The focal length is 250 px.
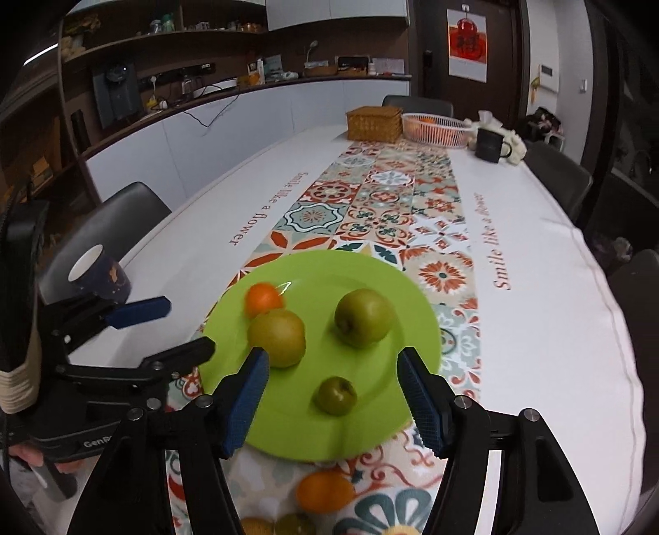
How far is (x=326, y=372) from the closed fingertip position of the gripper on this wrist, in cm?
8.8

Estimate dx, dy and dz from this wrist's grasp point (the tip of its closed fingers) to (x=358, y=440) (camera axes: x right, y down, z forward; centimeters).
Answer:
(1.7, 7.4, 2.4)

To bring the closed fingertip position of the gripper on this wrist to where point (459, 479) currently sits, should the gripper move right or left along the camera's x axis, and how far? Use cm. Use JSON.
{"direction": "right", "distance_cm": 3.1}

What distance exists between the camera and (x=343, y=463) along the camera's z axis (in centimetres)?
15.6

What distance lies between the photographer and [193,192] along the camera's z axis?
1.040 meters

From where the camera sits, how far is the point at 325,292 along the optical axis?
26.9cm

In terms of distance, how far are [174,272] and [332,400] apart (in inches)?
11.89

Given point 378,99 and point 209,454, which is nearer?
point 209,454

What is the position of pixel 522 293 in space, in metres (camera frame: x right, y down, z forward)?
(0.237, 0.012, 0.255)

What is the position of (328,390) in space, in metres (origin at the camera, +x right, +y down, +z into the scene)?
(-0.004, 0.078, 0.174)

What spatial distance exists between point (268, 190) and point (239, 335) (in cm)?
35.5

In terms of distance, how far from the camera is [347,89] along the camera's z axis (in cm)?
143.4

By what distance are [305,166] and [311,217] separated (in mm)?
257

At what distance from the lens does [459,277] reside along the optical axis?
281 millimetres

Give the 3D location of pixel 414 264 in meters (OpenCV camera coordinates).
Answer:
(0.100, -0.023, 0.301)

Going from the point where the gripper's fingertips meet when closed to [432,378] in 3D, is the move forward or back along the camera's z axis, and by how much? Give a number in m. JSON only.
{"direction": "back", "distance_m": 0.039}

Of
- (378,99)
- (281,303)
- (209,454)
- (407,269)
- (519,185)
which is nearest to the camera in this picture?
(209,454)

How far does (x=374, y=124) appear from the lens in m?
0.673

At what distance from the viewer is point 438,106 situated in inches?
37.42

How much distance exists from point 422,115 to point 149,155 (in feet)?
3.629

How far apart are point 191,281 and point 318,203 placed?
9.63 inches

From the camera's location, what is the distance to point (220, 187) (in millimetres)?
543

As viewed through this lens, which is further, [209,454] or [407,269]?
[407,269]

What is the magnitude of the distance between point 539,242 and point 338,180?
1.330 ft

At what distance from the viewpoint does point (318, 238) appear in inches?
13.88

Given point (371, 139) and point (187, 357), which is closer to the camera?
point (187, 357)

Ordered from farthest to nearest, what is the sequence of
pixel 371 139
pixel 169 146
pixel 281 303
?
pixel 169 146
pixel 371 139
pixel 281 303
